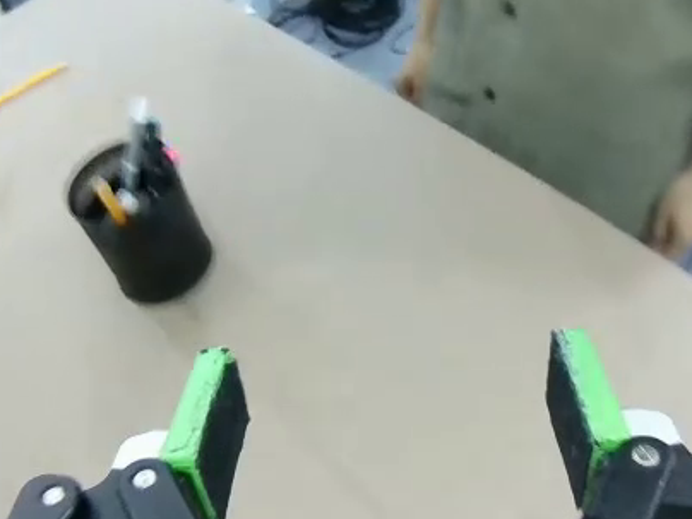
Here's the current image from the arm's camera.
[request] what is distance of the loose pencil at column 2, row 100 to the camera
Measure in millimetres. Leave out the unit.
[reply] 647
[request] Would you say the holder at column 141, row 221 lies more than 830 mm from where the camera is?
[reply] no
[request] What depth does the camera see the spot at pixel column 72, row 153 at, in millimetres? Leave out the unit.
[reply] 575
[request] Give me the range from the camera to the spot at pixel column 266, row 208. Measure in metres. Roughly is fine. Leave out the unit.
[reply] 0.50
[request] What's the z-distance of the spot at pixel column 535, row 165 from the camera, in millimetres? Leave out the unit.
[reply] 641
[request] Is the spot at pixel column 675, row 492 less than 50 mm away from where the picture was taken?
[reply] no
